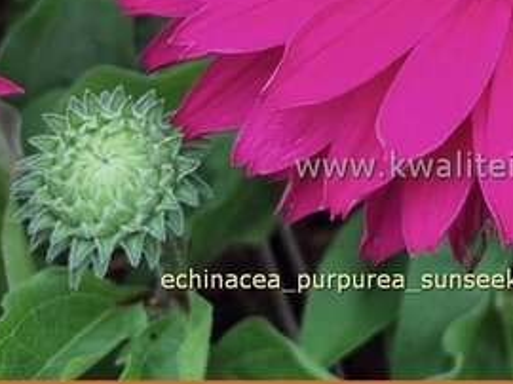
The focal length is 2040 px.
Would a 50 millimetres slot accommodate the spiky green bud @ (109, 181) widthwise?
yes
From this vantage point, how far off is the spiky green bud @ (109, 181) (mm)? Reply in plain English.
From the lens, the spiky green bud @ (109, 181) is about 215 millimetres away.
